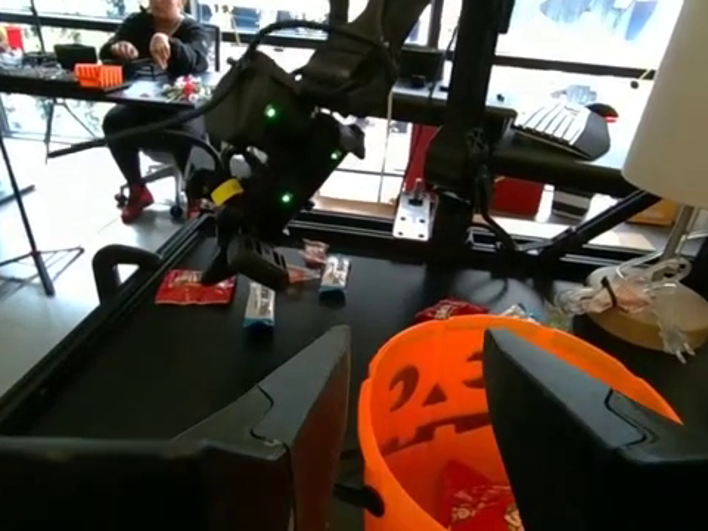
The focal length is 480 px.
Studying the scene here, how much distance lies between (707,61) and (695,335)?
27.9 centimetres

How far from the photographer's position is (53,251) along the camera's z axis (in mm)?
2249

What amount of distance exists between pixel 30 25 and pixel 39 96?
1.521 m

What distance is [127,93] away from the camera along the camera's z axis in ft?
5.957

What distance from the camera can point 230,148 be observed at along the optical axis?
1.346 feet

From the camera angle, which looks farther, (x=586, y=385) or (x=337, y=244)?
(x=337, y=244)

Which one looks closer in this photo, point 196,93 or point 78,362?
point 78,362

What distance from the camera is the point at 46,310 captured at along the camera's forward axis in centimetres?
188.8

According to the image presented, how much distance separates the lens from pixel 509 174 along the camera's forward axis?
98.4cm

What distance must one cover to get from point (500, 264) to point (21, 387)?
0.573 meters

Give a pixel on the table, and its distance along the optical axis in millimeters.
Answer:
(137,93), 1826 millimeters

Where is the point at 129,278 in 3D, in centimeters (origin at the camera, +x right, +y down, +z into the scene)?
(-26.3, 1.5, 55.8)

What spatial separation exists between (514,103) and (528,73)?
8.473 feet

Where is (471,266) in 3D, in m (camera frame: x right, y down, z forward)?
(0.164, 0.001, 0.668)

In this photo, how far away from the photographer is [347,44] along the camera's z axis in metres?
0.426

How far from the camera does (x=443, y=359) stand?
12.88 inches

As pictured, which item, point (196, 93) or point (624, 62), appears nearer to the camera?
point (196, 93)

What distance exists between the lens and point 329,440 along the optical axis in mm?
80

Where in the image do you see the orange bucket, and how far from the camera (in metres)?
(450, 401), 0.349 metres
